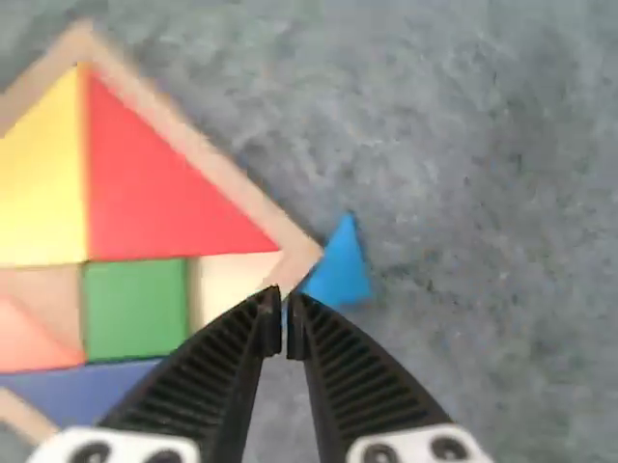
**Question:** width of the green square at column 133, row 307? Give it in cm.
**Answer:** 3.6 cm

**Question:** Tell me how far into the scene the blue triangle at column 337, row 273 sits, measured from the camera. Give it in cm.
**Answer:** 17.2 cm

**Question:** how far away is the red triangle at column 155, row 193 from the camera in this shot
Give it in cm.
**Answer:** 15.8 cm

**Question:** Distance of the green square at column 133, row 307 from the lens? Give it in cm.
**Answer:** 15.8 cm

